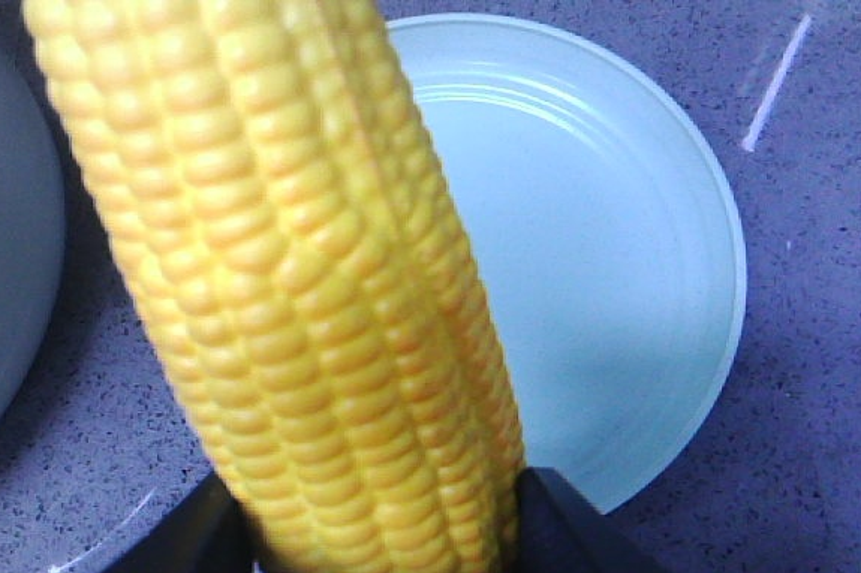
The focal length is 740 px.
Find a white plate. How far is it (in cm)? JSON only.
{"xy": [590, 190], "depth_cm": 26.8}
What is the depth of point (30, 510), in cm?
26.4
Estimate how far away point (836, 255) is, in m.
0.26
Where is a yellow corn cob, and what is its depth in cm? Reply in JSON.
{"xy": [264, 180], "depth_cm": 8.0}
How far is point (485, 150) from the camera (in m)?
0.28
